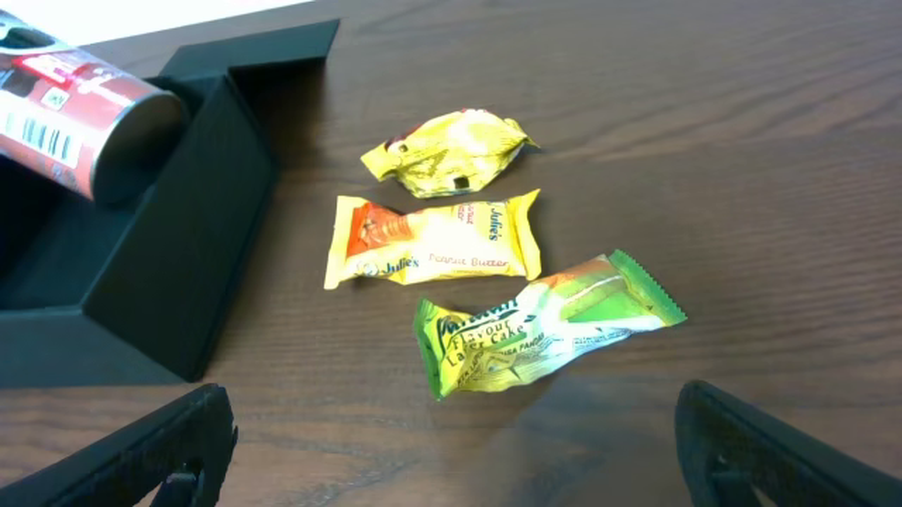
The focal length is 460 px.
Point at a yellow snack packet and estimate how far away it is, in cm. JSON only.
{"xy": [461, 240], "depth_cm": 25.2}
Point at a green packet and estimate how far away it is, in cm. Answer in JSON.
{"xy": [584, 307], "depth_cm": 20.9}
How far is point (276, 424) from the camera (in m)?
0.224
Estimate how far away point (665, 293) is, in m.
0.229
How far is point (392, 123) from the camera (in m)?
0.360
